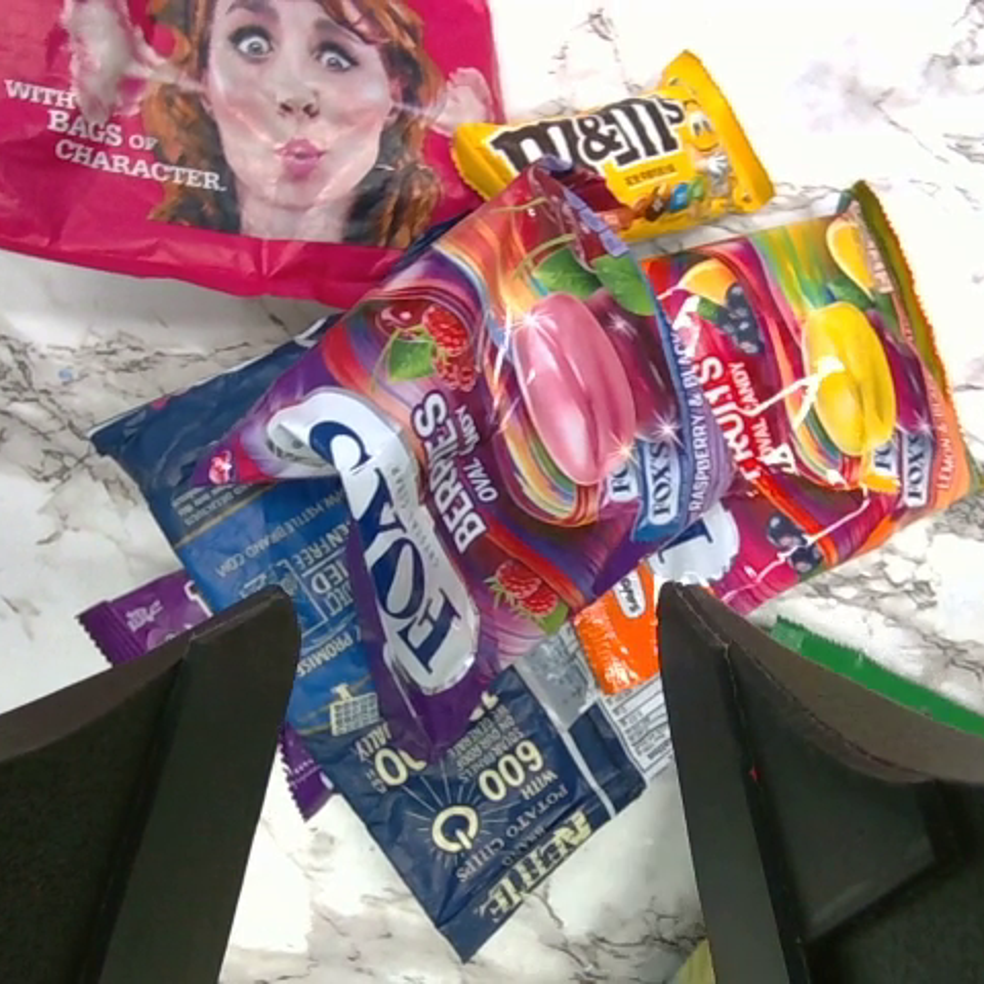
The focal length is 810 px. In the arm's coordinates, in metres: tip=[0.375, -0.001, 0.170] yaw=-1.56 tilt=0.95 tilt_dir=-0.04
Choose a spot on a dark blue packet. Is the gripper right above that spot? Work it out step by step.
Dark blue packet: at (488, 823)
Where the gripper would land: (467, 589)
Offset right in the picture ≈ 0.007 m
Offset up in the picture ≈ -0.075 m
Picture right, in the arm's axes = (cos(yaw), sin(yaw)) = (cos(-1.56), sin(-1.56)) = (0.011, -1.000)
Picture up, in the arm's axes = (-sin(yaw), cos(yaw)) = (1.000, 0.011)
Move = offset right × picture right + offset up × picture up = 0.007 × (0.011, -1.000) + (-0.075) × (1.000, 0.011) = (-0.075, -0.008) m
Target = tip + move = (0.375, -0.001) + (-0.075, -0.008) = (0.300, -0.009) m
Length of the move = √((-0.075)² + (-0.008)²) = 0.075 m
Lined up (within 0.02 m)? 0.075 ≥ 0.02, so no
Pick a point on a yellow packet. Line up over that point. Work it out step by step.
Yellow packet: at (671, 144)
Where the gripper would land: (467, 589)
Offset right in the picture ≈ 0.073 m
Offset up in the picture ≈ 0.152 m
Picture right, in the arm's axes = (cos(yaw), sin(yaw)) = (cos(-1.56), sin(-1.56)) = (0.011, -1.000)
Picture up, in the arm's axes = (-sin(yaw), cos(yaw)) = (1.000, 0.011)
Move = offset right × picture right + offset up × picture up = 0.073 × (0.011, -1.000) + 0.152 × (1.000, 0.011) = (0.153, -0.071) m
Target = tip + move = (0.375, -0.001) + (0.153, -0.071) = (0.528, -0.072) m
Length of the move = √(0.153² + (-0.071)²) = 0.169 m
Lined up already (within 0.02 m)? 0.169 ≥ 0.02, so no
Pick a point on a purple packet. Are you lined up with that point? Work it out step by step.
Purple packet: at (447, 515)
Where the gripper would land: (467, 589)
Offset right in the picture ≈ -0.005 m
Offset up in the picture ≈ 0.020 m
Picture right, in the arm's axes = (cos(yaw), sin(yaw)) = (cos(-1.56), sin(-1.56)) = (0.011, -1.000)
Picture up, in the arm's axes = (-sin(yaw), cos(yaw)) = (1.000, 0.011)
Move = offset right × picture right + offset up × picture up = -0.005 × (0.011, -1.000) + 0.020 × (1.000, 0.011) = (0.020, 0.005) m
Target = tip + move = (0.375, -0.001) + (0.020, 0.005) = (0.395, 0.004) m
Length of the move = √(0.020² + 0.005²) = 0.021 m
Lined up (within 0.02 m)? 0.021 ≥ 0.02, so no
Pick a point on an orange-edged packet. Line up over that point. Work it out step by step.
Orange-edged packet: at (814, 392)
Where the gripper would land: (467, 589)
Offset right in the picture ≈ 0.119 m
Offset up in the picture ≈ 0.065 m
Picture right, in the arm's axes = (cos(yaw), sin(yaw)) = (cos(-1.56), sin(-1.56)) = (0.011, -1.000)
Picture up, in the arm's axes = (-sin(yaw), cos(yaw)) = (1.000, 0.011)
Move = offset right × picture right + offset up × picture up = 0.119 × (0.011, -1.000) + 0.065 × (1.000, 0.011) = (0.066, -0.118) m
Target = tip + move = (0.375, -0.001) + (0.066, -0.118) = (0.441, -0.119) m
Length of the move = √(0.066² + (-0.118)²) = 0.135 m
Lined up already (within 0.02 m)? 0.135 ≥ 0.02, so no
